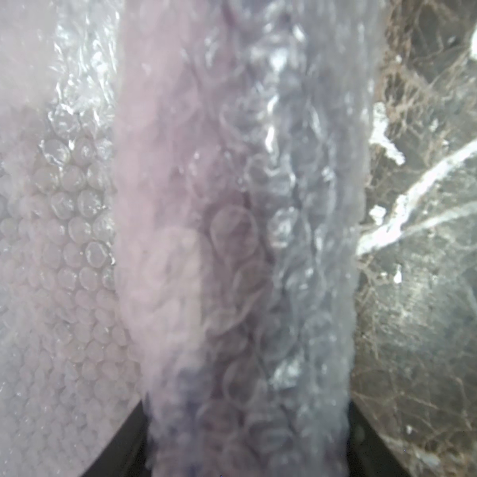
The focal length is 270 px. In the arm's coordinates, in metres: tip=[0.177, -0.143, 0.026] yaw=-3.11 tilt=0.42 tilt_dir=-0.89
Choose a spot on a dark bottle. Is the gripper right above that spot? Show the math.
Dark bottle: pixel (199, 413)
Going straight down, the gripper lands at: (257, 359)
Offset right in the picture ≈ 0.000 m
Offset up in the picture ≈ 0.020 m (measured in the arm's xy plane; from this camera angle, the point appears below the landing spot)
Picture right, in the arm's axes = (cos(yaw), sin(yaw)) = (cos(-3.11), sin(-3.11)) = (-1.000, -0.032)
Picture up, in the arm's axes = (-sin(yaw), cos(yaw)) = (0.032, -1.000)
Move = offset right × picture right + offset up × picture up = 0.000 × (-1.000, -0.032) + 0.020 × (0.032, -1.000) = (0.001, -0.020) m
New position = tip + move = (0.177, -0.143) + (0.001, -0.020) = (0.178, -0.163) m
Length of the move = √(0.001² + (-0.020)²) = 0.02002 m
Lined up (within 0.02 m)? 0.02002 ≥ 0.02, so no
